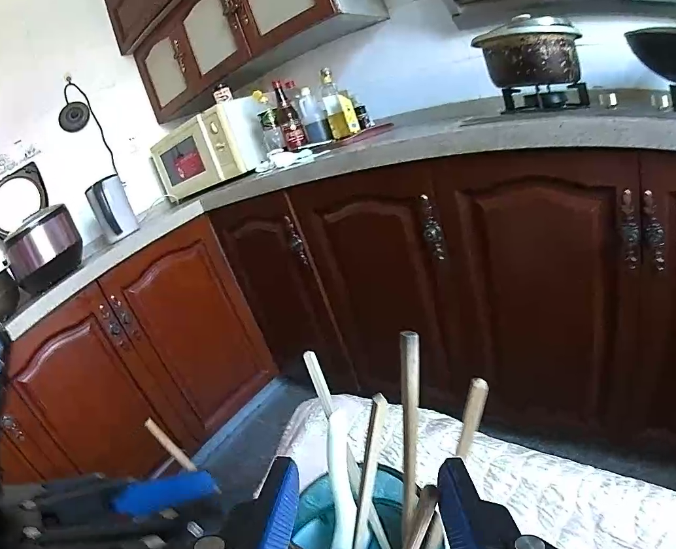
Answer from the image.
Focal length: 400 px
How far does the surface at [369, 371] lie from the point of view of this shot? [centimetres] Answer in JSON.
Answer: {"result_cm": 121.6}
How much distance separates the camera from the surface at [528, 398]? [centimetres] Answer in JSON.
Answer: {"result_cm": 89.5}
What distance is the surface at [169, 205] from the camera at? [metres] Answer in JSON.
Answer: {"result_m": 1.668}
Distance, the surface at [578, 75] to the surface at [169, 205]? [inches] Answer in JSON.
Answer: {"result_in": 62.1}
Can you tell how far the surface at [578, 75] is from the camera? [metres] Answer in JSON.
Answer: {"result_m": 0.744}
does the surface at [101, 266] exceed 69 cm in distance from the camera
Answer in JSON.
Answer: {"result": true}
